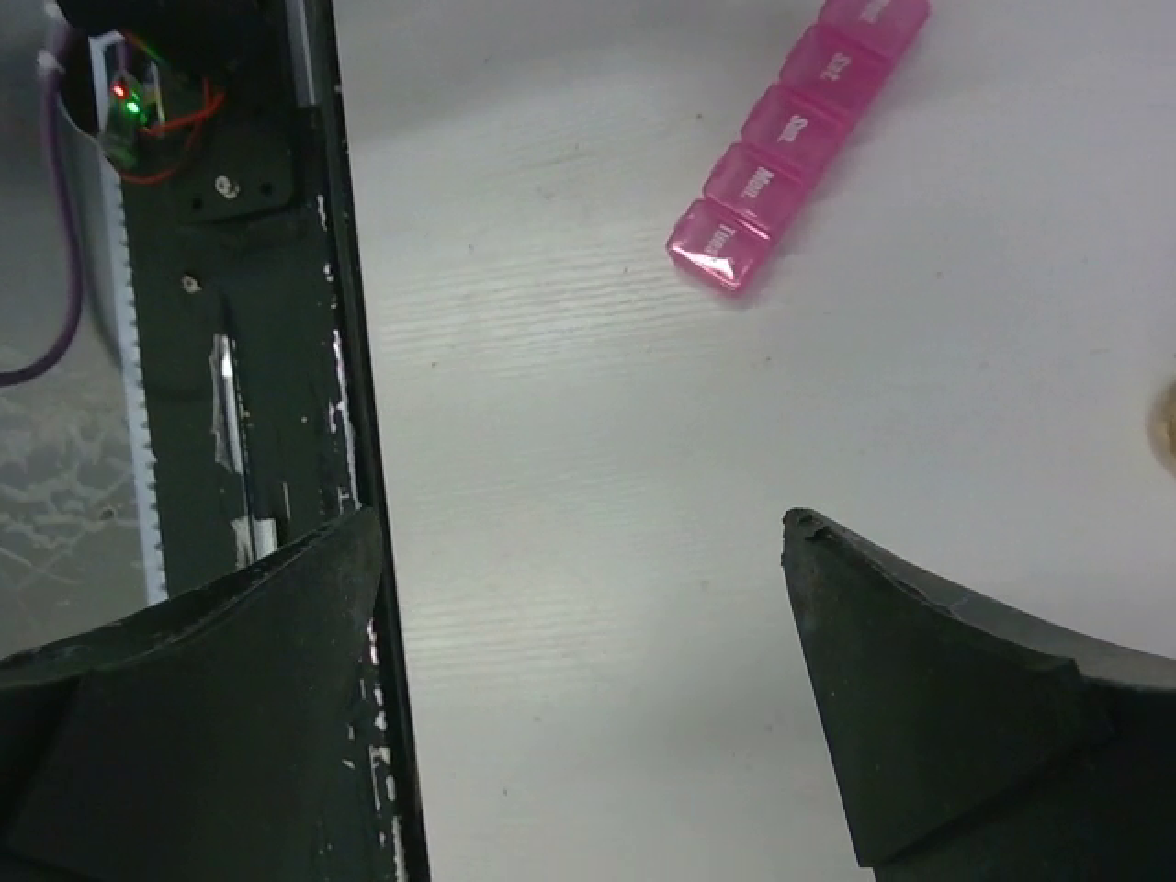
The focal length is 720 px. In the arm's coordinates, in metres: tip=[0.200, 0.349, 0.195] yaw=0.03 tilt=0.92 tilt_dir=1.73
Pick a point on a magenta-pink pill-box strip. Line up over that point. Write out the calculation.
Magenta-pink pill-box strip: pixel (798, 127)
Where the gripper would land: (648, 487)
Offset right in the picture ~ 0.065 m
Offset up in the picture ~ 0.151 m
Picture right, in the arm's axes = (cos(yaw), sin(yaw)) = (cos(0.03), sin(0.03)) = (1.000, 0.030)
Picture up, in the arm's axes = (-sin(yaw), cos(yaw)) = (-0.030, 1.000)
Move = offset right * picture right + offset up * picture up = 0.065 * (1.000, 0.030) + 0.151 * (-0.030, 1.000) = (0.060, 0.153) m
Target = tip + move = (0.200, 0.349) + (0.060, 0.153) = (0.260, 0.502) m
Distance to move = sqrt(0.060**2 + 0.153**2) = 0.164 m
Lined up before moving (within 0.02 m)? 0.164 >= 0.02, so no
